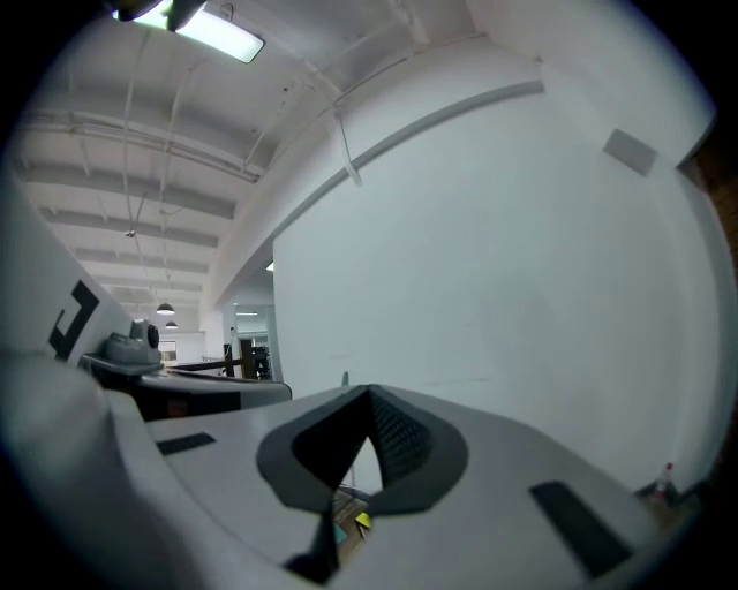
Estimate how far from the lens point x=465, y=347 is. Answer in a sentence.
In camera coordinates, point x=465, y=347 has a depth of 57.6cm.
How far back from the lens is point x=382, y=334? Answer in a sentence.
The z-distance from the camera to point x=382, y=334 is 77.3cm.
Tell me how far it is between point x=465, y=347 and point x=253, y=187. Answer in a sentence.
The distance of point x=465, y=347 from point x=253, y=187 is about 312.4cm.
